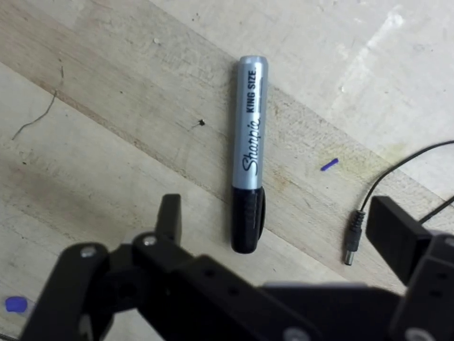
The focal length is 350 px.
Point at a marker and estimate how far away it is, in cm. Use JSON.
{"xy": [251, 105], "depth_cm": 23.0}
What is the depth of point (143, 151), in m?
0.260
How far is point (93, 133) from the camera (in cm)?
25.8
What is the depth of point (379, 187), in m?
0.261
